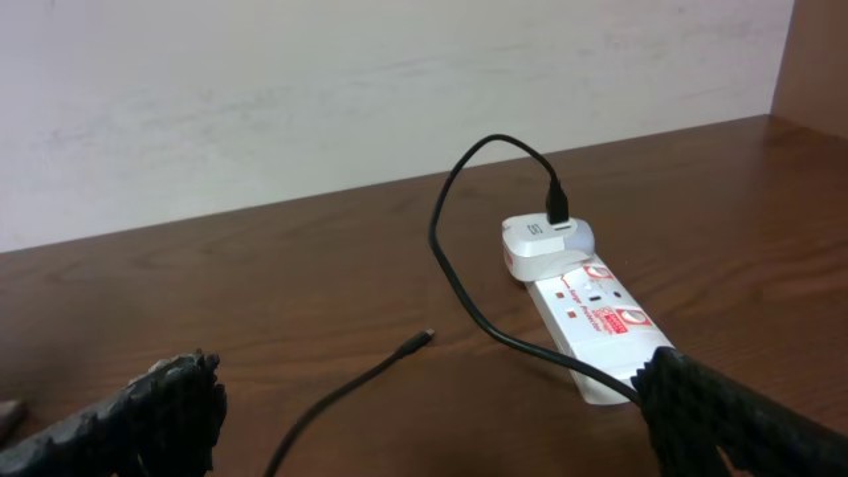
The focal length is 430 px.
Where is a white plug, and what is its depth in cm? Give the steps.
Position in the image: (546, 249)
Edges: (505, 251), (593, 239)
Size in pixels = √((593 − 505)² + (251 − 239)²) = 89 px
True size ≈ 6.9 cm
Distance = focal length × true size ÷ size in pixels = 430 × 6.9 ÷ 89 = 33.3 cm
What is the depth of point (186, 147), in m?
0.565
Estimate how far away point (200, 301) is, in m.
0.440
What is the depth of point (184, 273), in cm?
49.2
